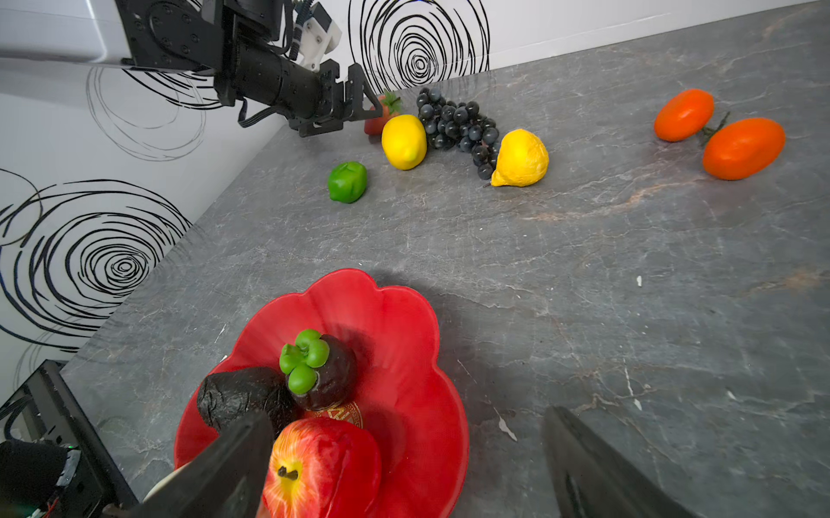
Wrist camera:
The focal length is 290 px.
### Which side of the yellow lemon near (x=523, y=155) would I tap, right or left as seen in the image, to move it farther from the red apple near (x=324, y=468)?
left

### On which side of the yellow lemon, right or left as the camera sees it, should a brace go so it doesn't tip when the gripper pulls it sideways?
left

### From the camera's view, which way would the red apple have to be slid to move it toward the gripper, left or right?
right

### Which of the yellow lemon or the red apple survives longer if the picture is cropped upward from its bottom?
the yellow lemon

